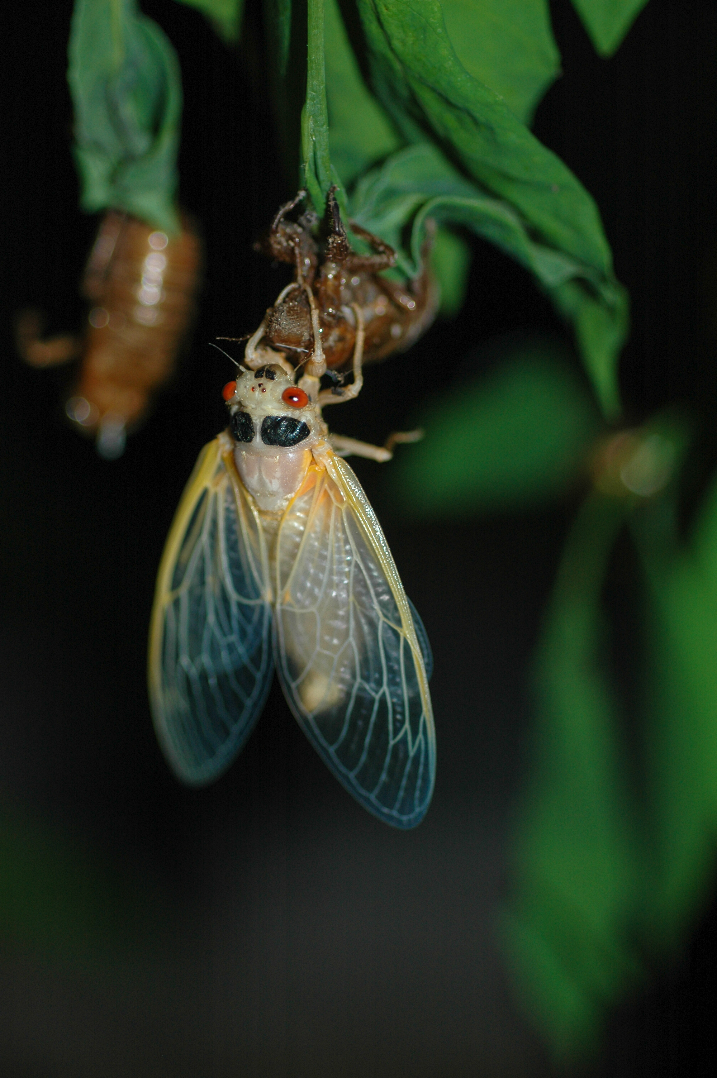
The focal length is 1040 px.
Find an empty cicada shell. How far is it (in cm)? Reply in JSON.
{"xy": [125, 325], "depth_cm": 7.6}
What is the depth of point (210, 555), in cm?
5.9
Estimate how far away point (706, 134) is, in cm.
5.8
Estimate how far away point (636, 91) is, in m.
0.06
